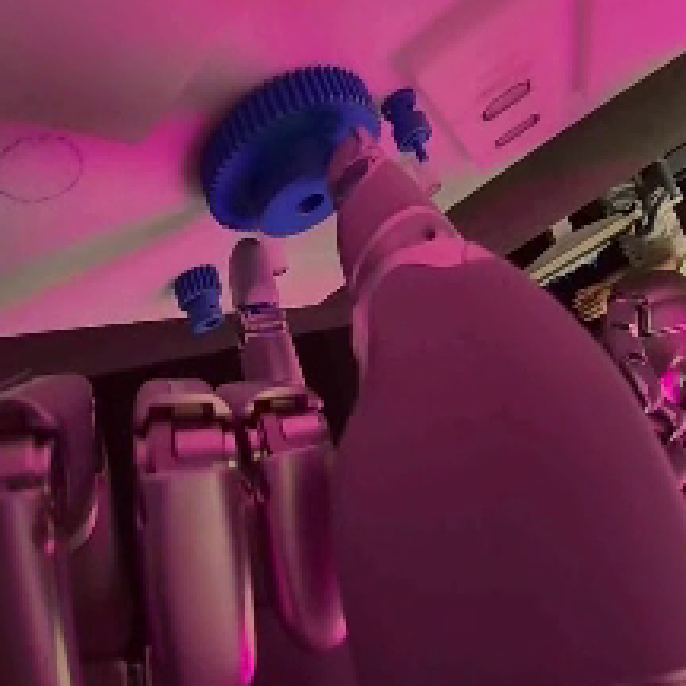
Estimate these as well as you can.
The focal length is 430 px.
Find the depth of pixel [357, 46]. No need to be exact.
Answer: Approximately 112 mm.
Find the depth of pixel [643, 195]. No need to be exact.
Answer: Approximately 1231 mm.
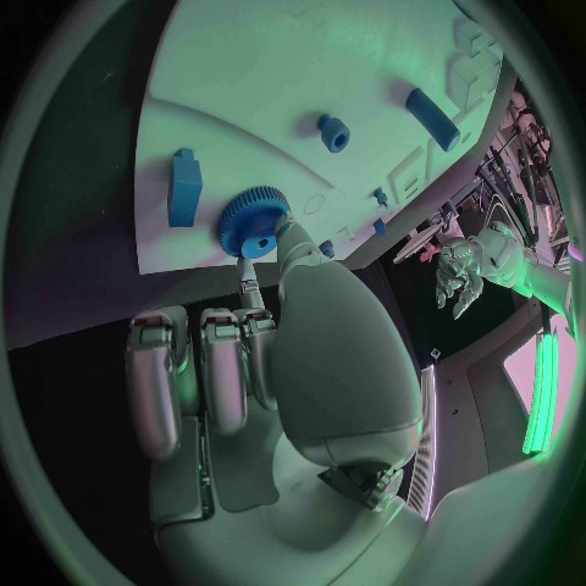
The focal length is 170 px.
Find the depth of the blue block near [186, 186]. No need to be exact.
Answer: Approximately 54 mm.
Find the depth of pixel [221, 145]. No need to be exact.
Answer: Approximately 69 mm.
